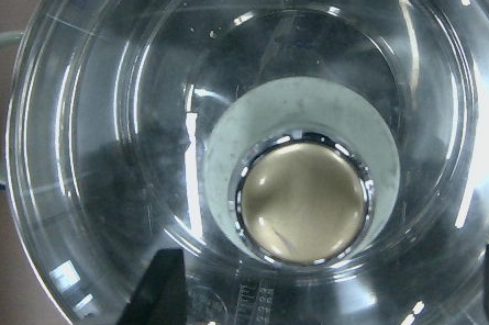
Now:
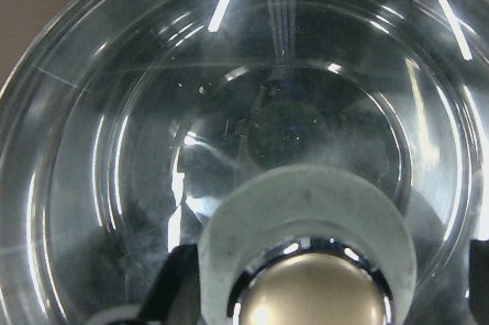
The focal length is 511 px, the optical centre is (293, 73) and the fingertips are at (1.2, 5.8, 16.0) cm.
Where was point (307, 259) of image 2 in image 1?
[298, 148]
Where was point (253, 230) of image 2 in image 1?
[252, 133]
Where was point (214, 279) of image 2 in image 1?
[220, 178]
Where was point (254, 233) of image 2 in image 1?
[253, 135]
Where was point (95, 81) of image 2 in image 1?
[111, 26]
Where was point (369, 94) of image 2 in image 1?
[370, 38]
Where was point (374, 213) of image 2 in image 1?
[361, 120]
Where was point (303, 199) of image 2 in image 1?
[297, 106]
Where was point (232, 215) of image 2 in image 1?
[234, 121]
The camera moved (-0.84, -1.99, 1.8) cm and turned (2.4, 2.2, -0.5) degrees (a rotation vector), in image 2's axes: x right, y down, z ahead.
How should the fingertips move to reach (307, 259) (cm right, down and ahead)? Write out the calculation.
Match in image 1: (298, 148)
Lens distortion: small
Without the rotation = (298, 148) rotated by (-2.4, -2.2, 0.5) degrees = (278, 170)
Disparity in y = 170 - 259 = -89 px
Pixels from centre = 170 - 73 = 97 px
Depth = (focal length * move down - pixels from centre * move ahead) / disparity = (511 * (-1.99) - 97 * 1.8) / (-89) = (-1016.89 - 174.6) / (-89) = -1191.49 / (-89) = 13.4 cm
Right of the camera = (x - centre x) * depth / focal length = (307 - 293) * 13.4 / 511 = 0.4 cm
Down from the camera = (y - centre y) * depth / focal length = (259 - 73) * 13.4 / 511 = 4.9 cm
Offset = (right, down, depth) - fingertips = (0.4, 4.9, 13.4) - (1.2, 5.8, 16.0) = (-0.8, -0.9, -2.6) cm
Would closing now pinch that exact spot? maybe
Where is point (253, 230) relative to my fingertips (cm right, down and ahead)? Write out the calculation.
Match in image 1: (252, 133)
Lens distortion: small
Without the rotation = (252, 133) rotated by (-2.4, -2.2, 0.5) degrees = (231, 155)
Disparity in y = 155 - 230 = -75 px
Pixels from centre = 155 - 73 = 82 px
Depth = (focal length * move down - pixels from centre * move ahead) / disparity = (511 * (-1.99) - 82 * 1.8) / (-75) = (-1016.89 - 147.6) / (-75) = -1164.49 / (-75) = 15.5 cm
Right of the camera = (x - centre x) * depth / focal length = (253 - 293) * 15.5 / 511 = -1.2 cm
Down from the camera = (y - centre y) * depth / focal length = (230 - 73) * 15.5 / 511 = 4.8 cm
Offset = (right, down, depth) - fingertips = (-1.2, 4.8, 15.5) - (1.2, 5.8, 16.0) = (-2.4, -1.0, -0.5) cm
Would closing now pinch that exact spot? maybe
